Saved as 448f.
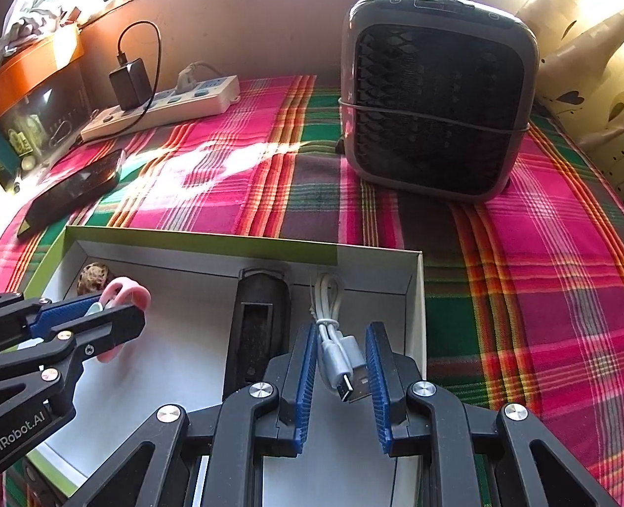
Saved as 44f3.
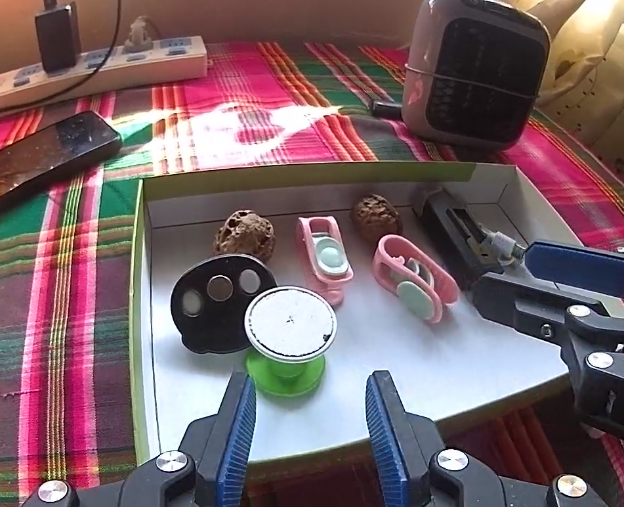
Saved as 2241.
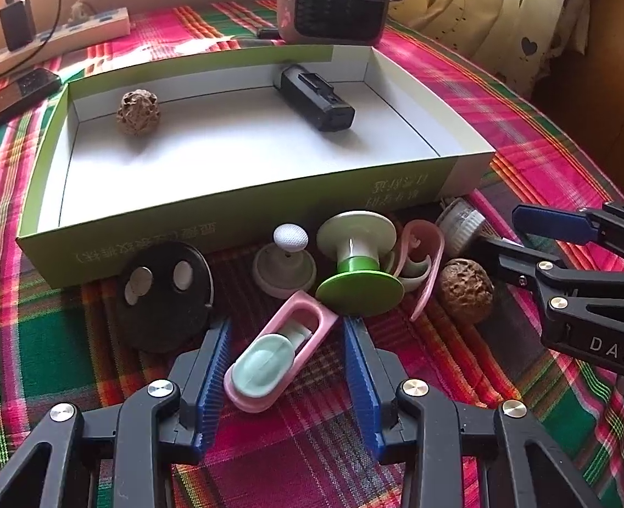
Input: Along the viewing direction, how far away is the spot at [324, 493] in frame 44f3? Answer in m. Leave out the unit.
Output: 0.133
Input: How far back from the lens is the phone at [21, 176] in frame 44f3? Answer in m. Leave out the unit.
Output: 0.218
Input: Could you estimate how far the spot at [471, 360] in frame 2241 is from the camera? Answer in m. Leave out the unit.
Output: 0.134
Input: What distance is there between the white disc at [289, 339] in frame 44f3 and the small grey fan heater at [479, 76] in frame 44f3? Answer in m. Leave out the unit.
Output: 0.258
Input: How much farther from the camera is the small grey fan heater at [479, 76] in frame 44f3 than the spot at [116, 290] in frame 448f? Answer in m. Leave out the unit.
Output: 0.139
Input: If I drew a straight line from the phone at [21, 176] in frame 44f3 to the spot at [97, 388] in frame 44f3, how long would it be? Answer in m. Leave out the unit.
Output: 0.168
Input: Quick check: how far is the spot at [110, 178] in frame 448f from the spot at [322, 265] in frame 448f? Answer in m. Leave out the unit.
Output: 0.241
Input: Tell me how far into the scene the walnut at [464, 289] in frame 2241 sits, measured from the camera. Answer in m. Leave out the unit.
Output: 0.129
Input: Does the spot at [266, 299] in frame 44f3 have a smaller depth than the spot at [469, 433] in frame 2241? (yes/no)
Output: No
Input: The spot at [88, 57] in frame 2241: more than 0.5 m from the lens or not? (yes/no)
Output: No
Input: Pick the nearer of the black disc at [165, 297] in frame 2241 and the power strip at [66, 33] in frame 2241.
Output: black disc
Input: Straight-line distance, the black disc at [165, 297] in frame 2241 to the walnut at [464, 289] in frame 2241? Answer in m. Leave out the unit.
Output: 0.116
